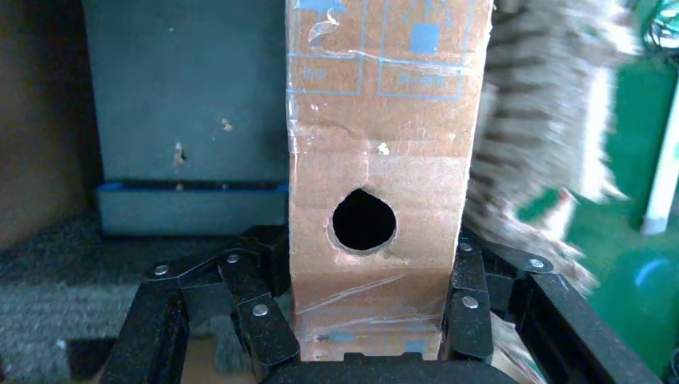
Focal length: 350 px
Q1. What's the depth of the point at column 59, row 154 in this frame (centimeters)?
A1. That's 28.1 cm.

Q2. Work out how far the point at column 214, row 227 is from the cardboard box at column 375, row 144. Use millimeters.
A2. Close to 246 mm.

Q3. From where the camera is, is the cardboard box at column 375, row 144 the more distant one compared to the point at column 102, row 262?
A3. no

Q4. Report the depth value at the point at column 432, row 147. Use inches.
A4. It's 3.8 in away.

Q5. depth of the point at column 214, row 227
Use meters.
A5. Depth: 0.305 m.

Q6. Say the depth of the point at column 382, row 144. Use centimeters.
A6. 9.5 cm or so.

